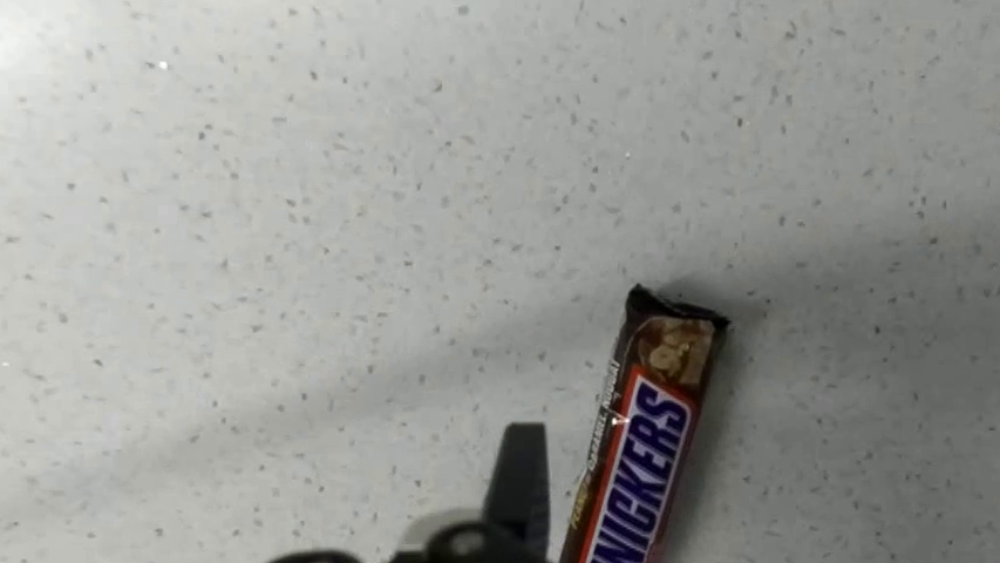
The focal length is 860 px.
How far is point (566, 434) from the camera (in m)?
0.292
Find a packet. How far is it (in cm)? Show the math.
Pixel: (638, 459)
Opposite edges: (595, 428), (687, 456)
Size in pixels = √((687 - 595)² + (456 - 428)²) = 96 px
Physical size ≈ 3.1 cm
Distance = focal length · physical size / size in pixels = 860 · 3.1 / 96 = 27.8 cm
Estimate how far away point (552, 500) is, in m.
0.297
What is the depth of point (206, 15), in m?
0.249
